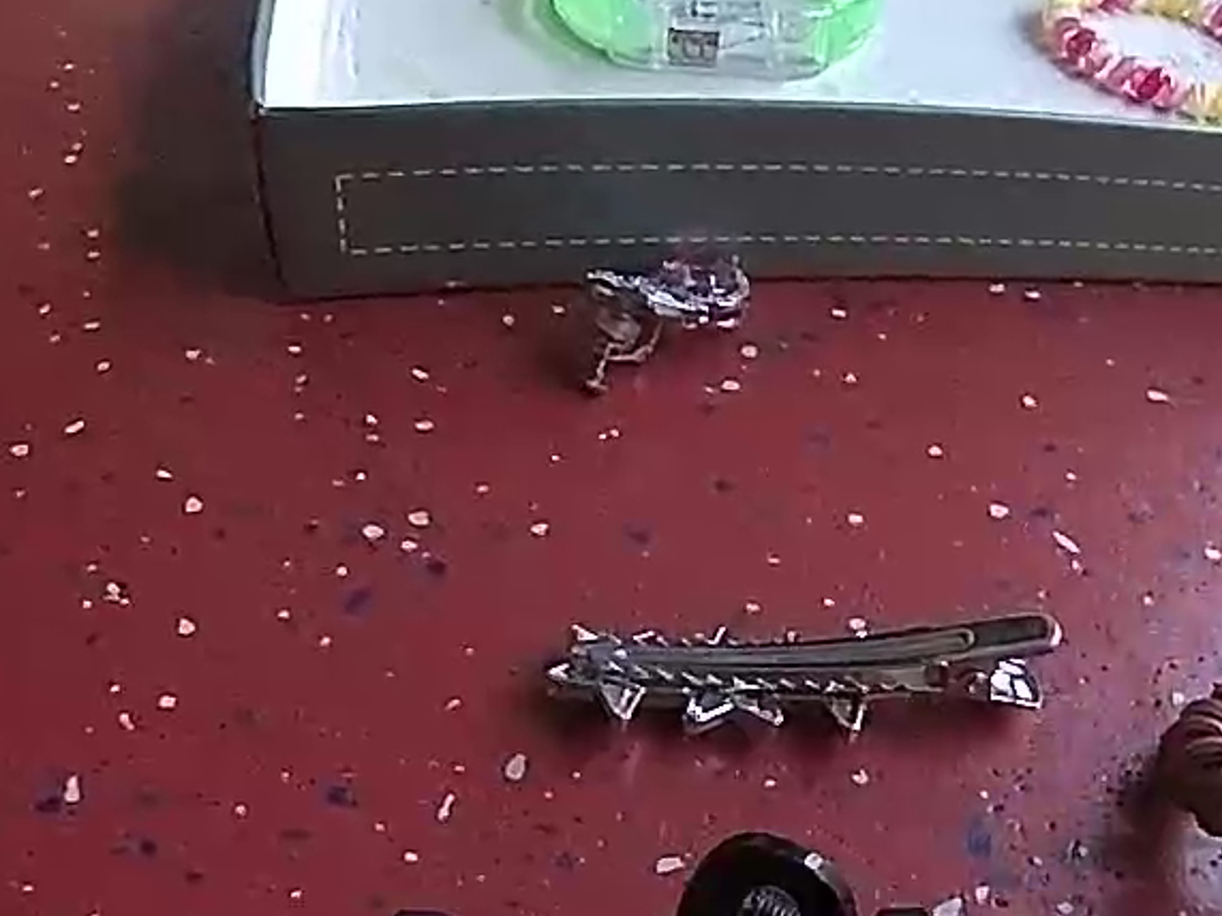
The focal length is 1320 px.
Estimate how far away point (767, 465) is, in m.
0.20
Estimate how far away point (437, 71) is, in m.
0.26
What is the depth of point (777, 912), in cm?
11.8
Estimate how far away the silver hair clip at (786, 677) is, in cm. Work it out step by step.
True span ≈ 6.2 cm
Opposite edges: (553, 686), (1030, 669)
Span in pixels = √((1030 − 553)² + (686 − 669)²) = 477 px
Distance = focal length × true span / span in pixels = 1320 × 6.2 / 477 = 17.2 cm
